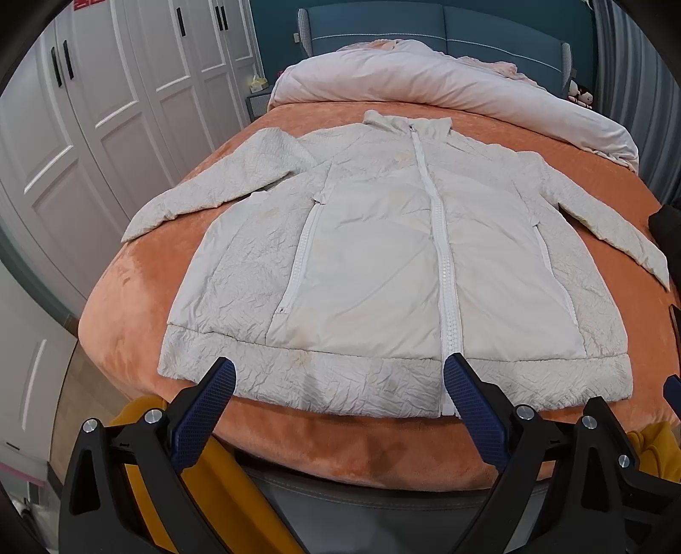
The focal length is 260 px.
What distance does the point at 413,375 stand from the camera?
172 mm

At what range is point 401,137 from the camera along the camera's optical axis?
478 mm

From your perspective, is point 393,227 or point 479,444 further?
point 393,227

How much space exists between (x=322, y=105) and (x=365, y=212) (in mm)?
783

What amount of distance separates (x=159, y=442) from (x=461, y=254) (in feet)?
0.862

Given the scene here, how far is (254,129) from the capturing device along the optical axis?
2.284 feet

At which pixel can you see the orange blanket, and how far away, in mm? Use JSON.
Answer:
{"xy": [127, 307], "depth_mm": 287}

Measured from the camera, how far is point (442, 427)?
18.6 cm

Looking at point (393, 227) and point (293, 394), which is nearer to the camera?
point (293, 394)

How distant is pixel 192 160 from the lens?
45.25 inches

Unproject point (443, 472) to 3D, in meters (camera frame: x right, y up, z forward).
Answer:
(0.082, -0.151, 0.162)

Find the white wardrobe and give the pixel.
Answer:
(106,106)

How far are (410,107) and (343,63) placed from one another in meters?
0.315

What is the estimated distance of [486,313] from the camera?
7.59 inches

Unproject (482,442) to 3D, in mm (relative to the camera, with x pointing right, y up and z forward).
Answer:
(47, -52, 68)

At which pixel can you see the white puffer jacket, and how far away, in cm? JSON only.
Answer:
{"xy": [383, 264], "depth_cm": 23.4}

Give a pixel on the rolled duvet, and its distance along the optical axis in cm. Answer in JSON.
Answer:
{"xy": [447, 85], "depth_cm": 66.3}

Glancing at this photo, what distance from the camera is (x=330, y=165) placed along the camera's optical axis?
41.4 centimetres

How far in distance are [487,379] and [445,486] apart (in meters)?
0.098

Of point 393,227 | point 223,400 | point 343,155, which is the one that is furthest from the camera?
point 343,155

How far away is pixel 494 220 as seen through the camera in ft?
0.879
